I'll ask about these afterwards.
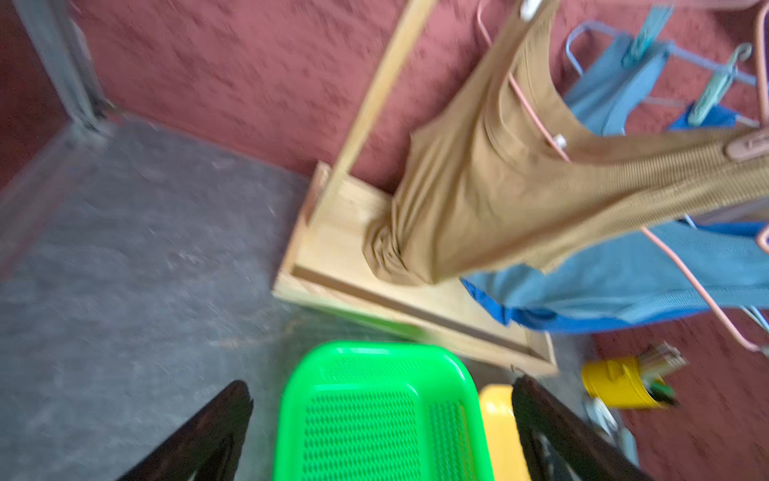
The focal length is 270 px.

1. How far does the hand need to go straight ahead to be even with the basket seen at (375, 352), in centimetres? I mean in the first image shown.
18.3cm
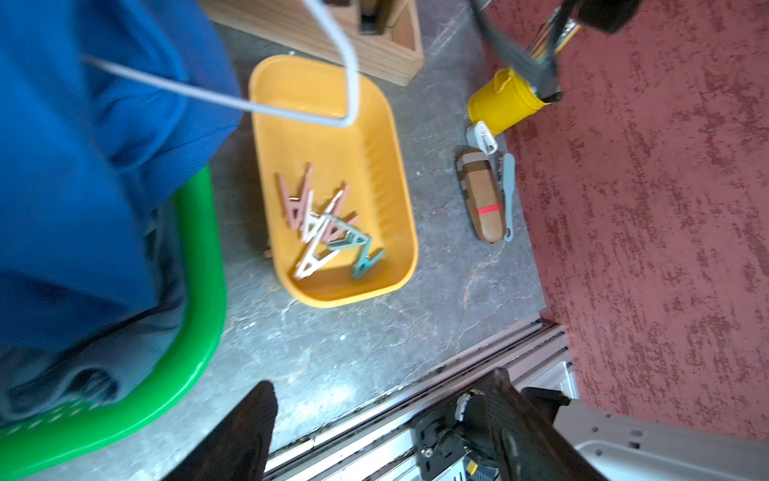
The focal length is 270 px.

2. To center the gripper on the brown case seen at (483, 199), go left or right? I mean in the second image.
right
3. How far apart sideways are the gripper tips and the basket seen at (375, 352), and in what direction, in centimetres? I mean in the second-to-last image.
left by 0.8cm
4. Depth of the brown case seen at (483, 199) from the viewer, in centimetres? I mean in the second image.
46.1cm
